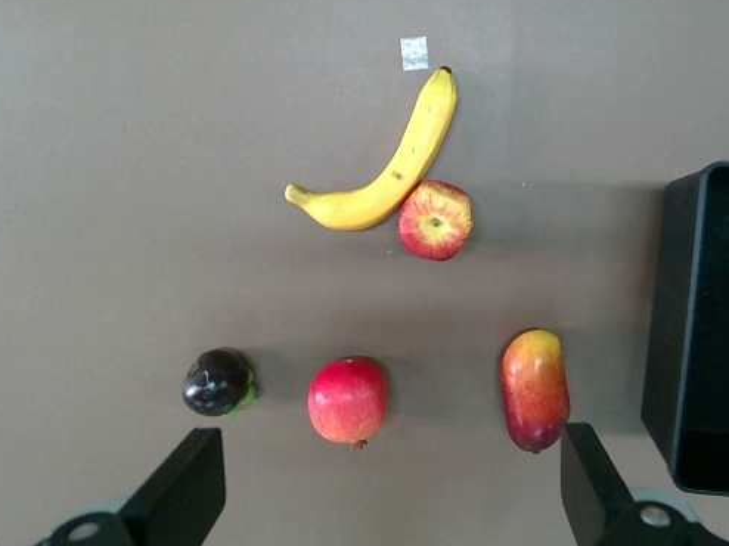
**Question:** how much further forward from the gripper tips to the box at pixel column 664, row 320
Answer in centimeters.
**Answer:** 34.7 cm more.

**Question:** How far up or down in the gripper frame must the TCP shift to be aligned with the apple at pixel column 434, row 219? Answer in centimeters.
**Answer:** Move 3.5 cm up.

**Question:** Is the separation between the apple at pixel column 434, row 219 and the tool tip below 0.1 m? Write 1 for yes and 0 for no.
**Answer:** 0

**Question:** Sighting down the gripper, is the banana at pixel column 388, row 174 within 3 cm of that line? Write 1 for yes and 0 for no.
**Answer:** 0

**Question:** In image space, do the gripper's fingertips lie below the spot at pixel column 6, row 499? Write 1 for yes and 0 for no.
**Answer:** 0.

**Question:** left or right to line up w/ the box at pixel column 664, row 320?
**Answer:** Confirmed: right.

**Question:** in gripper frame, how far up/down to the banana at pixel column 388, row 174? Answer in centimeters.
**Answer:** The gripper should go 7.3 cm up.

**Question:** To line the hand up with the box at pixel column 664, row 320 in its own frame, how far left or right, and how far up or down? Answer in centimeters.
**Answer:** It's 21.9 cm right and 5.8 cm down.

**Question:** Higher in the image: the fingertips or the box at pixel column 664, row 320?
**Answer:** In the image, the box at pixel column 664, row 320 appears higher than the fingertips.

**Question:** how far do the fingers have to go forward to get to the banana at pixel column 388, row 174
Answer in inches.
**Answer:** The banana at pixel column 388, row 174 is 14.3 in ahead.

